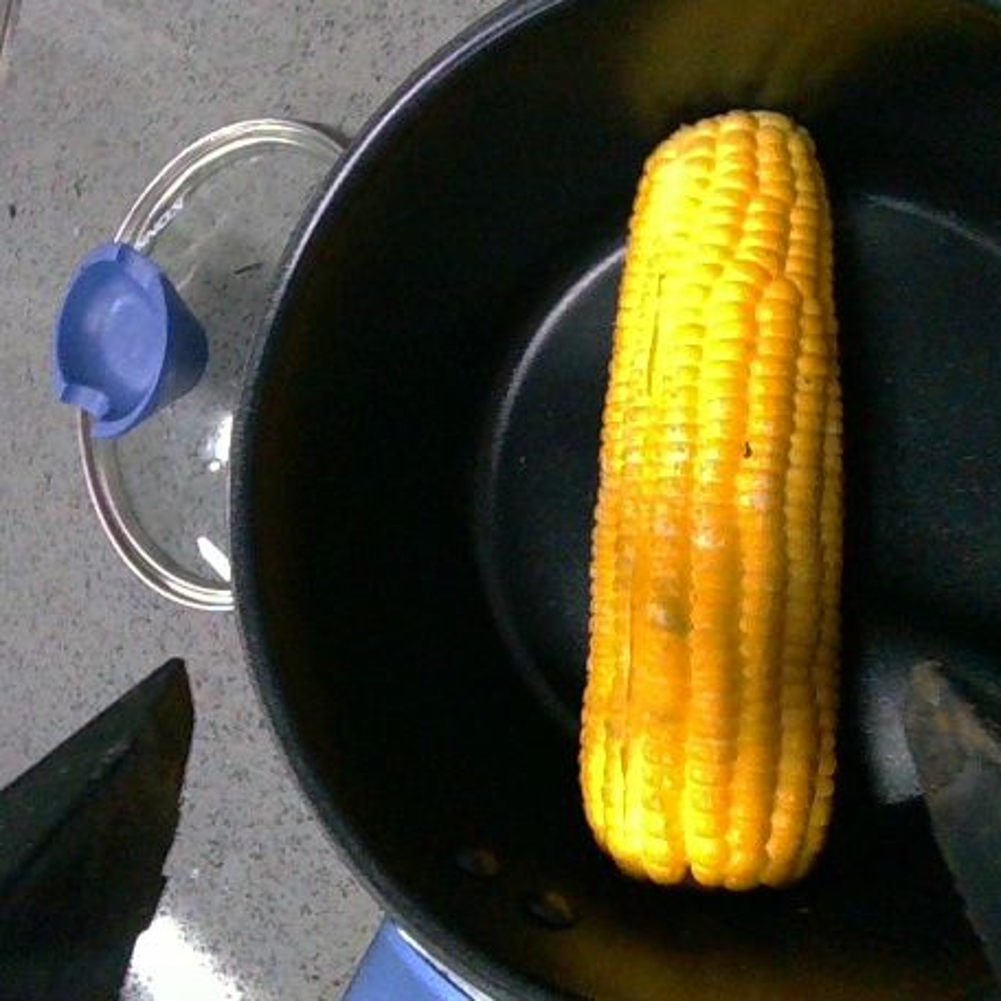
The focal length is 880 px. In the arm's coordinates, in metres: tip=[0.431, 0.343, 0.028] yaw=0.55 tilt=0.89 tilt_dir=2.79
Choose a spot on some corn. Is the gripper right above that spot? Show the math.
Corn: pixel (707, 758)
Spot straight below the gripper: (744, 654)
Gap right in the picture ≈ -0.007 m
Gap up in the picture ≈ -0.019 m
Picture right, in the arm's axes = (cos(yaw), sin(yaw)) = (cos(0.55), sin(0.55)) = (0.853, 0.523)
Picture up, in the arm's axes = (-sin(yaw), cos(yaw)) = (-0.523, 0.853)
Move = gap right × picture right + gap up × picture up = -0.007 × (0.853, 0.523) + (-0.019) × (-0.523, 0.853) = (0.004, -0.020) m
New position = tip + move = (0.431, 0.343) + (0.004, -0.020) = (0.435, 0.323) m
Distance to move = √(0.004² + (-0.020)²) = 0.02040 m
Lined up (within 0.02 m)? 0.02040 ≥ 0.02, so no
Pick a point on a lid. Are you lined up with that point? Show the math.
Lid: pixel (196, 253)
Spot straight below the gripper: (744, 654)
Gap right in the picture ≈ -0.211 m
Gap up in the picture ≈ 0.135 m
Picture right, in the arm's axes = (cos(yaw), sin(yaw)) = (cos(0.55), sin(0.55)) = (0.853, 0.523)
Picture up, in the arm's axes = (-sin(yaw), cos(yaw)) = (-0.523, 0.853)
Move = gap right × picture right + gap up × picture up = -0.211 × (0.853, 0.523) + 0.135 × (-0.523, 0.853) = (-0.251, 0.005) m
New position = tip + move = (0.431, 0.343) + (-0.251, 0.005) = (0.180, 0.348) m
Distance to move = √((-0.251)² + 0.005²) = 0.251 m
Lined up (within 0.02 m)? 0.251 ≥ 0.02, so no
